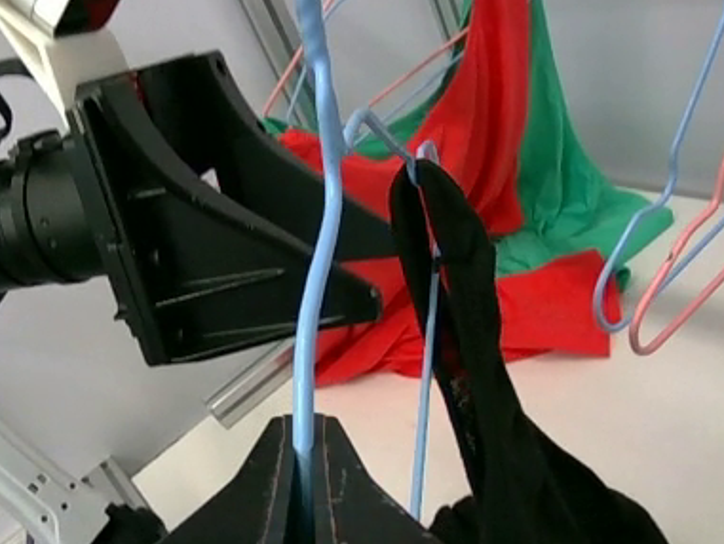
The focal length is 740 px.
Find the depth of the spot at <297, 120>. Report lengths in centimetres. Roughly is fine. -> ~88 cm
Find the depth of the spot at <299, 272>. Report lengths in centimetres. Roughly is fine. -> ~26 cm
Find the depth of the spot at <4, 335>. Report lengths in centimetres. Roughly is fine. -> ~82 cm
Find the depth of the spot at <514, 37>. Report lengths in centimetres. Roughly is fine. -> ~74 cm
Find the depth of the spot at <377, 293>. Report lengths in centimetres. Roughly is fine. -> ~27 cm
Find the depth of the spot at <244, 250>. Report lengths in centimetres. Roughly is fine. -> ~26 cm
